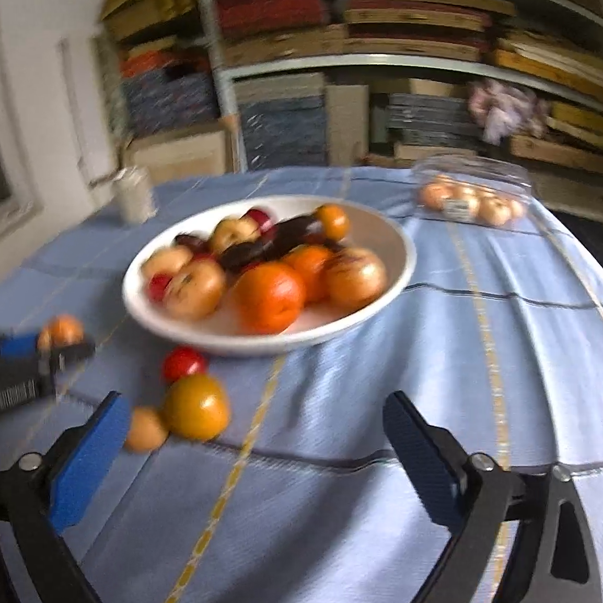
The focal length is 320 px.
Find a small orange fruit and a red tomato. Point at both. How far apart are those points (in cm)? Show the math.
Small orange fruit: pixel (270, 296), depth: about 19.8 cm
Red tomato: pixel (183, 362), depth: about 19.3 cm
Gap across the image: about 6.8 cm
Depth gap = 19.8 - 19.3 = 0.5 cm
Total distance = sqrt(gap across the image^2 + depth gap^2) = sqrt(6.8^2 + 0.5^2) = 6.8 cm
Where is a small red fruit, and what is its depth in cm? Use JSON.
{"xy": [157, 287], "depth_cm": 26.4}
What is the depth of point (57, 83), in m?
1.02
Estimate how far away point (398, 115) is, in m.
1.01
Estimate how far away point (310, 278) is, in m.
0.23
